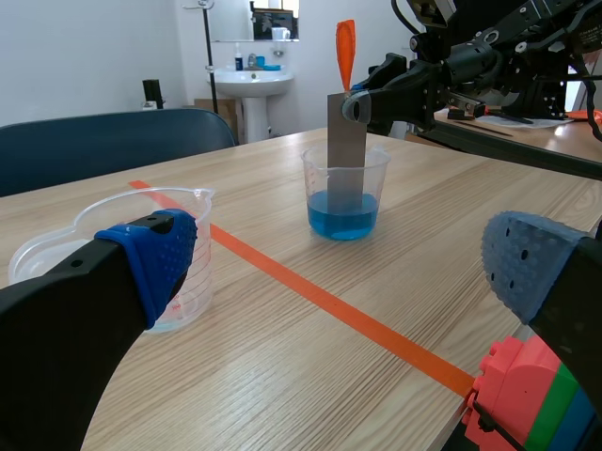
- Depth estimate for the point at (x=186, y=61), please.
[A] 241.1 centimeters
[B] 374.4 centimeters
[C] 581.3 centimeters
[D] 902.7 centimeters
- [A]
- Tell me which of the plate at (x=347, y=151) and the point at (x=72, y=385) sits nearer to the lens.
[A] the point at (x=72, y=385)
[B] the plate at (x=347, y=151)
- [A]
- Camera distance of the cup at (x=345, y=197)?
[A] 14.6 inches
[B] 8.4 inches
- [A]
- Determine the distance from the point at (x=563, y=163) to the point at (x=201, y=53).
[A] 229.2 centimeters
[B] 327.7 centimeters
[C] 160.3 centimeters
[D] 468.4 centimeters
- [A]
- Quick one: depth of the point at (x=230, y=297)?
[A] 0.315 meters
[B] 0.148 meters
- [A]
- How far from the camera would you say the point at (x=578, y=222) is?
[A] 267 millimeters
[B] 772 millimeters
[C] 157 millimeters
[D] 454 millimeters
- [D]
